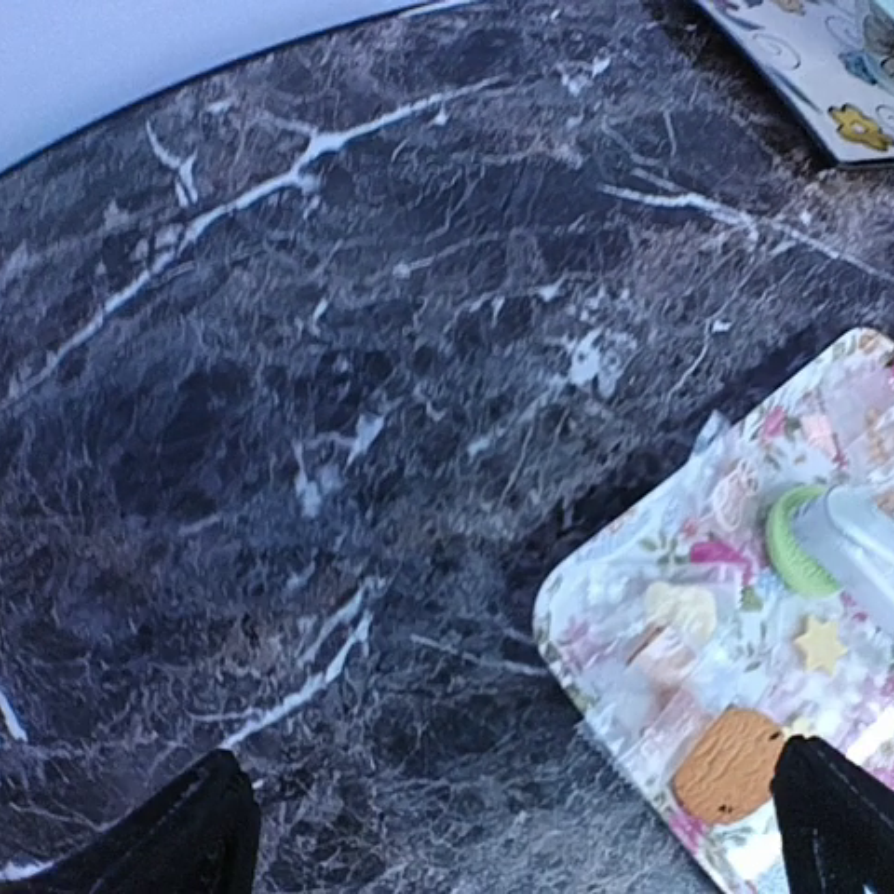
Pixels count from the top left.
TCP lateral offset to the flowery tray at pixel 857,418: 148 millimetres right
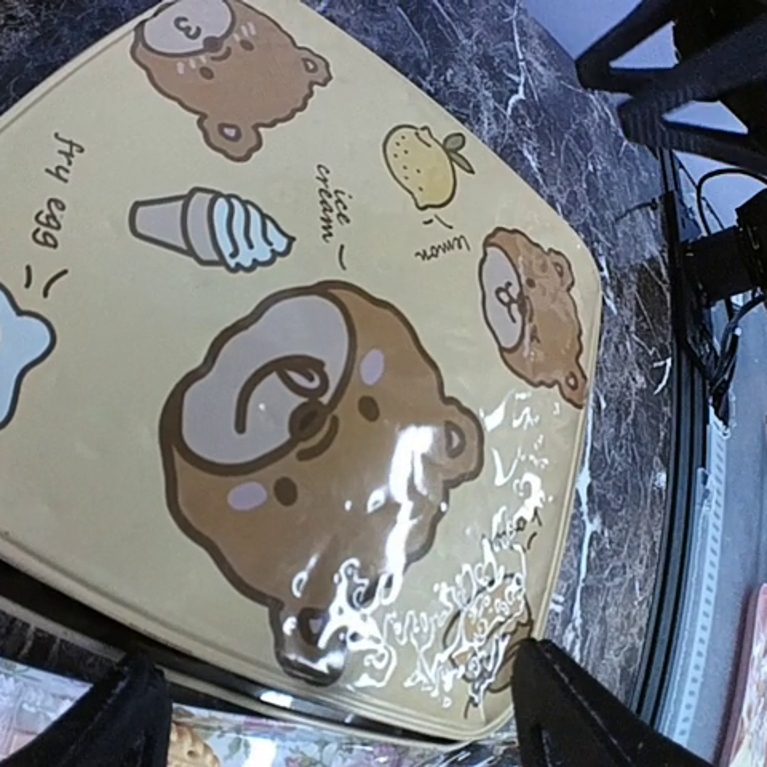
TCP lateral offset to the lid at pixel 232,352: 23 millimetres left
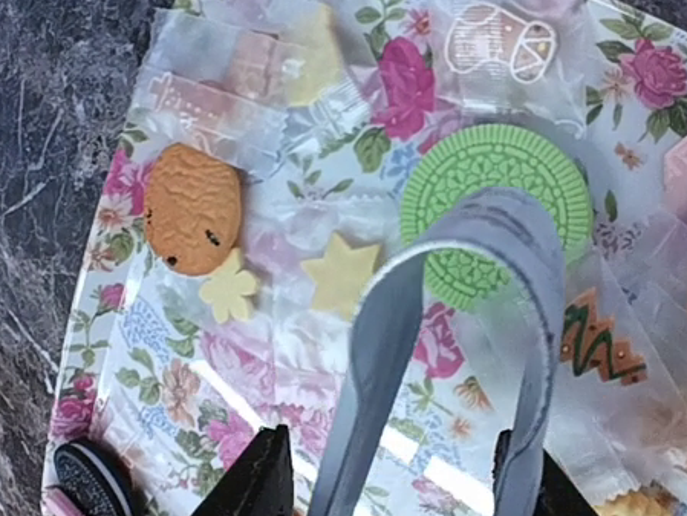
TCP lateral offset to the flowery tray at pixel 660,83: 60 millimetres right
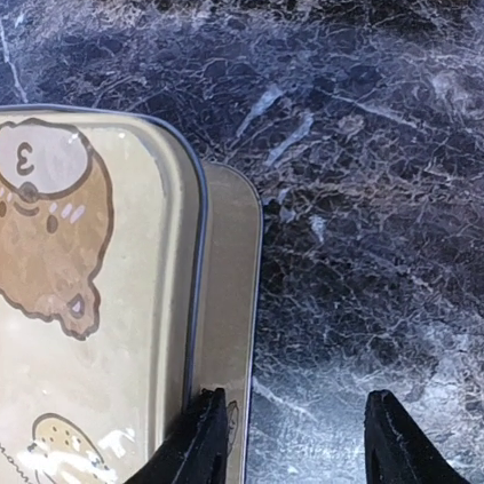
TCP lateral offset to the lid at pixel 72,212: 53 millimetres left
